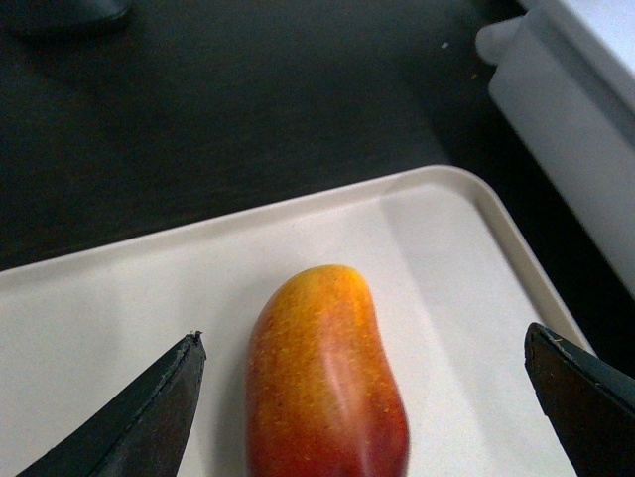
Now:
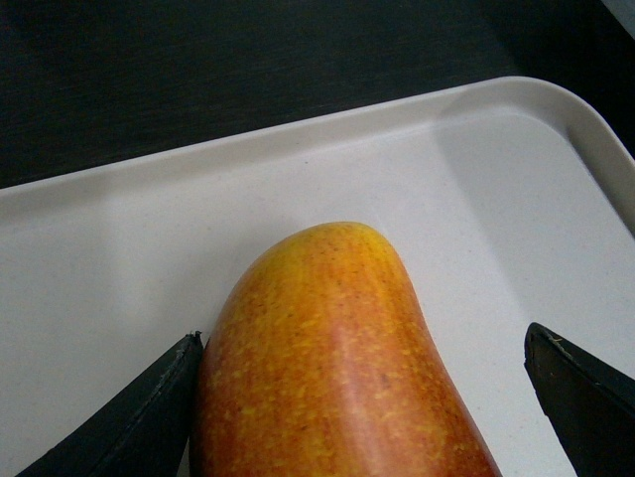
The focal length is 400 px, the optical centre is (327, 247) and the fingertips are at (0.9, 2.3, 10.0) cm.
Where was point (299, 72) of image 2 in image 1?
[290, 161]
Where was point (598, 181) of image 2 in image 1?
[493, 235]
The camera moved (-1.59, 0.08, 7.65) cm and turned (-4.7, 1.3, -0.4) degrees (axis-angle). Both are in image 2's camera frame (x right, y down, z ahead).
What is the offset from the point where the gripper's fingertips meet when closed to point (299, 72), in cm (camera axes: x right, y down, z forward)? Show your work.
In image 1: (290, 161)
Lens distortion: small
With the camera's turn undone = (290, 161) rotated by (4.7, -1.3, 0.4) degrees = (281, 125)
Disparity in y = 125 - 72 = 53 px
Pixels from centre = 125 - 247 = -122 px
Depth = (focal length * move down - pixels from centre * move ahead) / disparity = (400 * 0.08 - (-122) * 7.65) / 53 = (32 - (-933.3)) / 53 = 965.3 / 53 = 18.2 cm
Right of the camera = (x - centre x) * depth / focal length = (299 - 327) * 18.2 / 400 = -1.3 cm
Down from the camera = (y - centre y) * depth / focal length = (72 - 247) * 18.2 / 400 = -8.0 cm
From the fingertips = (right, down, depth) - fingertips = (-1.3, -8.0, 18.2) - (0.9, 2.3, 10.0) = (-2.2, -10.3, 8.2) cm
Would the fingertips close on that exact spot? no
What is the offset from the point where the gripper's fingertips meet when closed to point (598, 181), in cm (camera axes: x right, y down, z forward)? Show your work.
In image 1: (493, 235)
Lens distortion: small
With the camera's turn undone = (493, 235) rotated by (4.7, -1.3, 0.4) degrees = (484, 203)
Disparity in x = 484 - 598 = -114 px
Pixels from centre = 484 - 327 = 157 px
Depth = (focal length * move right - pixels from centre * move ahead) / disparity = (400 * (-1.59) - 157 * 7.65) / (-114) = (-636 - 1201.05) / (-114) = -1837.05 / (-114) = 16.1 cm
Right of the camera: about 11.1 cm
Down from the camera: about -2.7 cm
From the fingertips = (right, down, depth) - fingertips = (11.1, -2.7, 16.1) - (0.9, 2.3, 10.0) = (10.2, -5.0, 6.1) cm
Would the fingertips close on that exact spot? no
